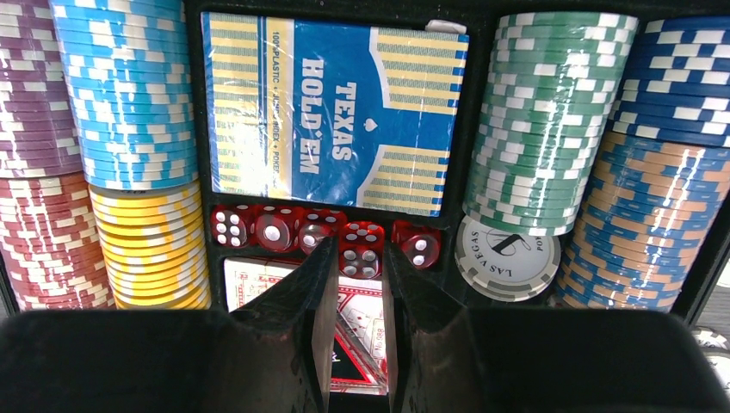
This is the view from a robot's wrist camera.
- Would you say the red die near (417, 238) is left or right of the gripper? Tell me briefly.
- right
